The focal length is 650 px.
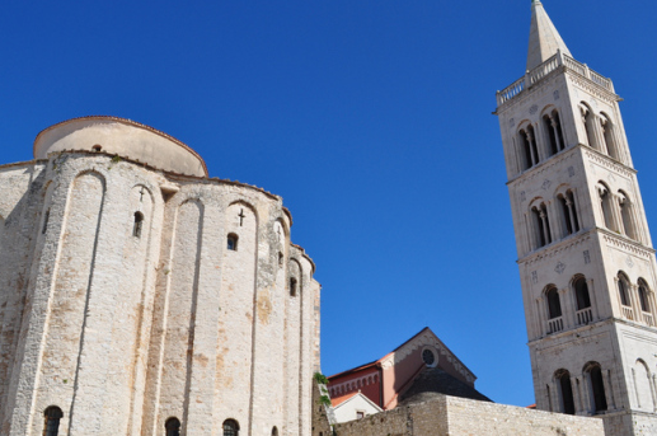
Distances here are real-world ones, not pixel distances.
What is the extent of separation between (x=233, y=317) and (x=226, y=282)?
1276mm

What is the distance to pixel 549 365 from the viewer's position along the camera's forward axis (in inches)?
1322

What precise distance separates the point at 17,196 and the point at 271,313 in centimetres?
1022

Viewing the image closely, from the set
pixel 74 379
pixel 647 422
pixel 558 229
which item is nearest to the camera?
pixel 74 379

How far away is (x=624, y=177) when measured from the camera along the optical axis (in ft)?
124

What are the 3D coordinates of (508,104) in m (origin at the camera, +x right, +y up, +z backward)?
(11.28, 7.07, -41.34)

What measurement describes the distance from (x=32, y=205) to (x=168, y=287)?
225 inches

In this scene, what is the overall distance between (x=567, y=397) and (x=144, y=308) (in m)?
21.8

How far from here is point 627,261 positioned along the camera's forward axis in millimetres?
34256

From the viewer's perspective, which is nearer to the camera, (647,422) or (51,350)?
(51,350)

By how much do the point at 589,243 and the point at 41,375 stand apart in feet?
86.6

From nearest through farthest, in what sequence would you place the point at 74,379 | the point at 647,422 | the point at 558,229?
the point at 74,379, the point at 647,422, the point at 558,229

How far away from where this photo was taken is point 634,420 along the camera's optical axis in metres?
29.3

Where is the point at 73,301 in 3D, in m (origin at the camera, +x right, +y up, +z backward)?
(-8.15, -2.68, -20.50)

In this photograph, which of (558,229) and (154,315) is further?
(558,229)

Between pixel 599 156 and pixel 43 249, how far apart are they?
2930 centimetres

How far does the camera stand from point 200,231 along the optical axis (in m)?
24.0

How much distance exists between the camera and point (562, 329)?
110 feet

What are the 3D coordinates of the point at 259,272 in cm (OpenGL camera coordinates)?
(-258, -205, -2435)

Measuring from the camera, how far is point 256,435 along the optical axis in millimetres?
21889

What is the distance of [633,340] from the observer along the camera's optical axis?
31688mm

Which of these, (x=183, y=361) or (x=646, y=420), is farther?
(x=646, y=420)

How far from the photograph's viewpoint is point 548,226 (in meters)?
36.5
